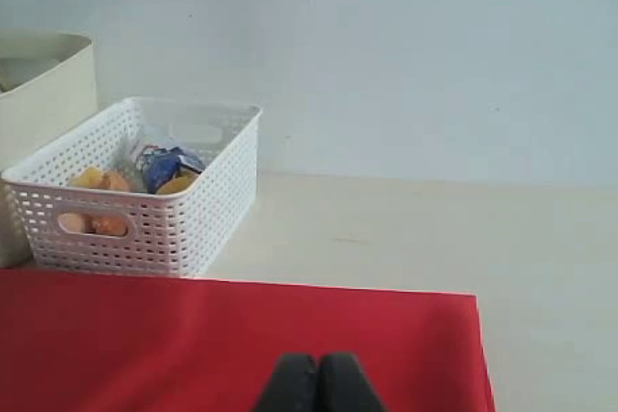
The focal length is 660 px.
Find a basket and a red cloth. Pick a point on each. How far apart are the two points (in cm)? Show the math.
Basket: pixel (176, 235), depth ≈ 48.3 cm
Red cloth: pixel (60, 404), depth ≈ 39.1 cm
Gap in the image plane ≈ 10.7 cm
Depth gap = 48.3 - 39.1 = 9.2 cm
Total distance = sqrt(gap in the image plane^2 + depth gap^2) = sqrt(10.7^2 + 9.2^2) = 14.1 cm
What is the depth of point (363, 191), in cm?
67.8
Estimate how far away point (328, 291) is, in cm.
49.3
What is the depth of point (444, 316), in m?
0.468
